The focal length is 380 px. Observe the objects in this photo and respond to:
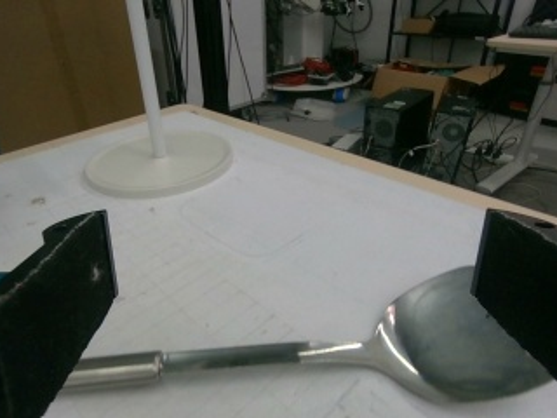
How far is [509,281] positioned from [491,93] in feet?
9.63

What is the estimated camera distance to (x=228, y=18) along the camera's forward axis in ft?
6.98

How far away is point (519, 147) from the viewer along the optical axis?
175.2 cm

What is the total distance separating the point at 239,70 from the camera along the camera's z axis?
2.47m

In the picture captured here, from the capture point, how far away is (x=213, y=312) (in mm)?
301

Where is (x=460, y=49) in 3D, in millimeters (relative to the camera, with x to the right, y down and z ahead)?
(1356, -1195, 2917)

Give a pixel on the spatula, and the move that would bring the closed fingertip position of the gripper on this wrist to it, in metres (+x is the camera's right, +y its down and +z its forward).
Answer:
(301, 357), offset (0.014, 0.091, 0.140)

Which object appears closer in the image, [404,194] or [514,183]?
[404,194]

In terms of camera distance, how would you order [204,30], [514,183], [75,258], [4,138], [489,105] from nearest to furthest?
[75,258] → [204,30] → [4,138] → [514,183] → [489,105]

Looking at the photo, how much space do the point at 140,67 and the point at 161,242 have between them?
235mm

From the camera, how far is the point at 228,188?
1.556ft

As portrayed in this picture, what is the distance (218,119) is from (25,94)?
1352mm

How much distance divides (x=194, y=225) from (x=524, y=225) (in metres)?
0.36

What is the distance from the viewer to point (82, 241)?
7.8 centimetres

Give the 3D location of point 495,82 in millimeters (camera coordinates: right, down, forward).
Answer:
(1381, -809, 2507)

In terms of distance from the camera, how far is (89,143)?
24.08 inches

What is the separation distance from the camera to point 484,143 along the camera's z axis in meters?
2.01

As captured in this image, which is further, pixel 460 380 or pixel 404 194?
pixel 404 194
